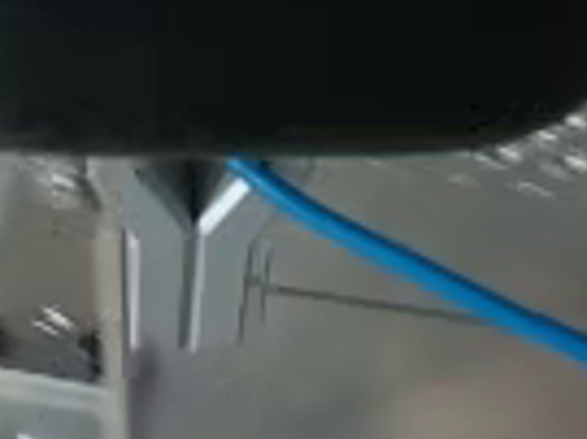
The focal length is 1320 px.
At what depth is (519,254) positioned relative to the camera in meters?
0.40

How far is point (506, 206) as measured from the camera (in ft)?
1.36

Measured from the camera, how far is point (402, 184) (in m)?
0.42

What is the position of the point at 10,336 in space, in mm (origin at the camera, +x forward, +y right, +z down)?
(356, -77, 32)

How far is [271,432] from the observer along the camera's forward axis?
0.35m

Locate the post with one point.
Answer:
(119, 402)

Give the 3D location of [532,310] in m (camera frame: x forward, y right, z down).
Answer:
(0.386, 0.066, 0.026)

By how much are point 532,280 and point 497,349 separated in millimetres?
30

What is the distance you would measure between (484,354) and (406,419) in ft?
0.11

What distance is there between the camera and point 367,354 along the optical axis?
37.0 cm

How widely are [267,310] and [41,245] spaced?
2.70 inches

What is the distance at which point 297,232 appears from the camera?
399 mm

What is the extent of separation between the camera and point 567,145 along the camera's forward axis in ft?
1.44

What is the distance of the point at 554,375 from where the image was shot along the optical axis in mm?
370
